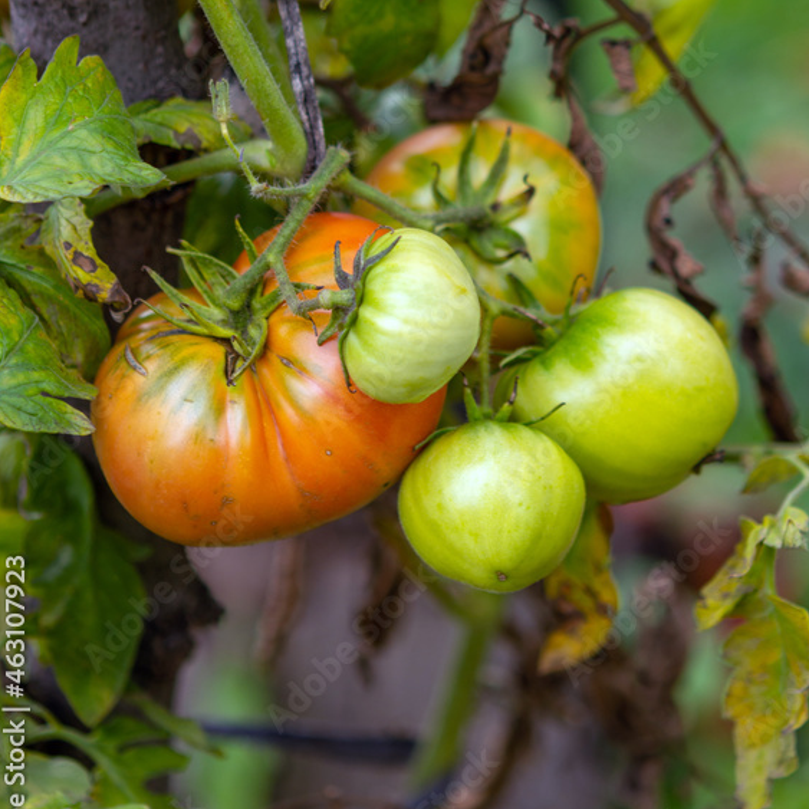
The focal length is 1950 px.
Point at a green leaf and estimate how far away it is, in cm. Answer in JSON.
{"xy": [762, 657], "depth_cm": 50.8}
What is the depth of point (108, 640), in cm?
52.7
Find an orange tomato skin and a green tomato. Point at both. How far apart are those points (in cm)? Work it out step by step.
Orange tomato skin: pixel (247, 421), depth ≈ 45.4 cm
Green tomato: pixel (630, 394), depth ≈ 47.8 cm
Difference in the image plane ≈ 9.1 cm
Depth difference = 47.8 − 45.4 = 2.4 cm
Distance = √(difference in the image plane² + depth difference²) = √(9.1² + 2.4²) = 9.4 cm
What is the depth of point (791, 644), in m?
0.505
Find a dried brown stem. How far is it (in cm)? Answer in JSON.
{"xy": [630, 19], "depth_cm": 55.4}
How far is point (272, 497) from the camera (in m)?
0.456
